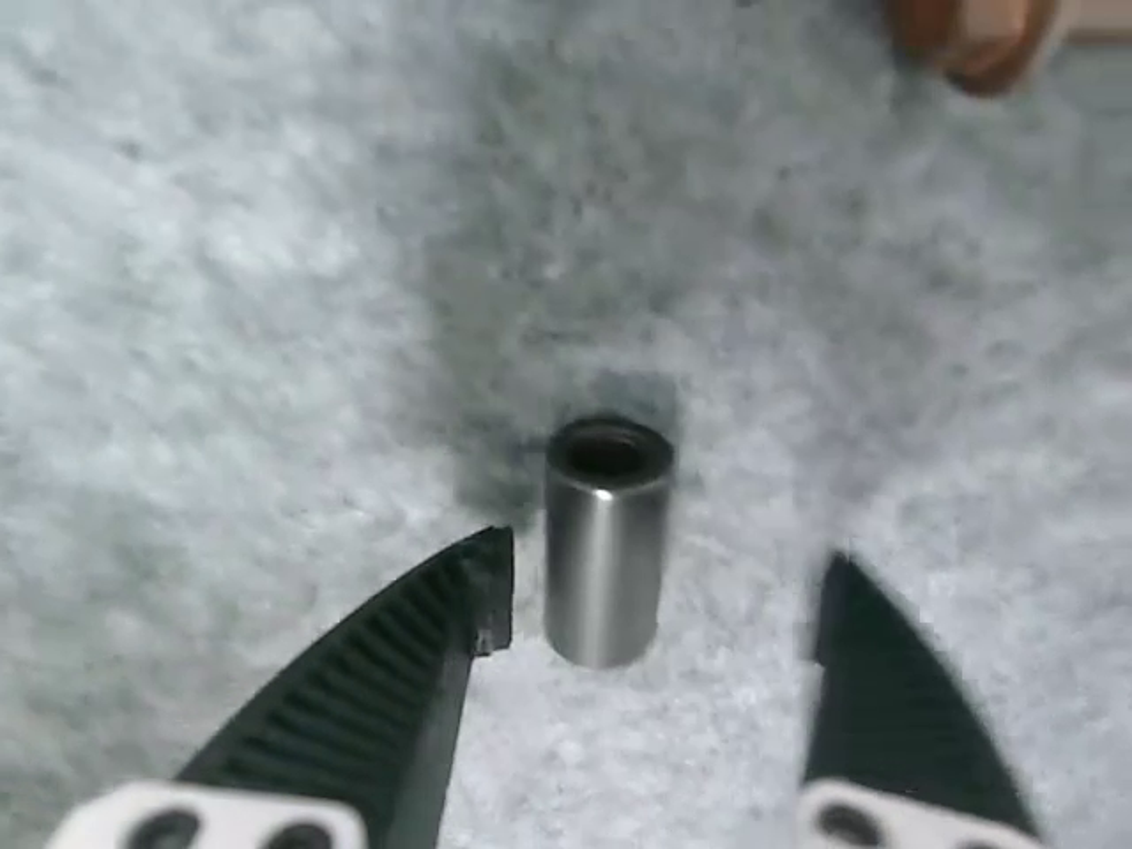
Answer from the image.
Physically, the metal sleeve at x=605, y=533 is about 4.0 cm in length.
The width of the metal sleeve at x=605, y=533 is 1.7 cm.
